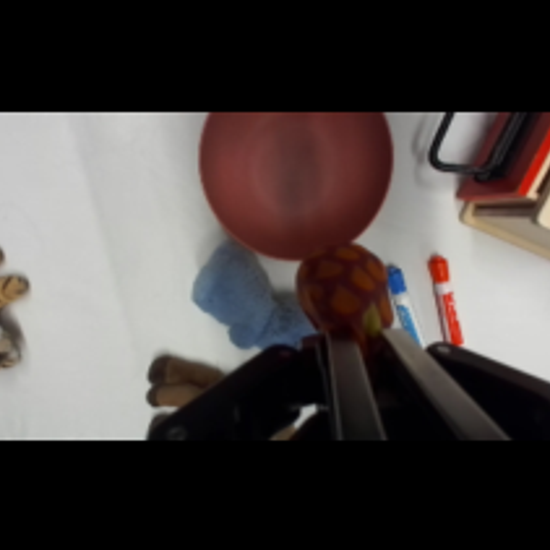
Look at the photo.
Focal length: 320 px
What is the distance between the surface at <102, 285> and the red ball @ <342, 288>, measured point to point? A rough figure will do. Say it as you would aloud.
Three hundred nineteen millimetres
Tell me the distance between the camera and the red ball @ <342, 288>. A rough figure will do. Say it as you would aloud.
One hundred twenty-nine millimetres
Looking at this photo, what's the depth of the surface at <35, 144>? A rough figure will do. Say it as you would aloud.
Three hundred thirty-two millimetres
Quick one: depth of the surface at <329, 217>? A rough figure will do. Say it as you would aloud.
Three hundred thirty-six millimetres
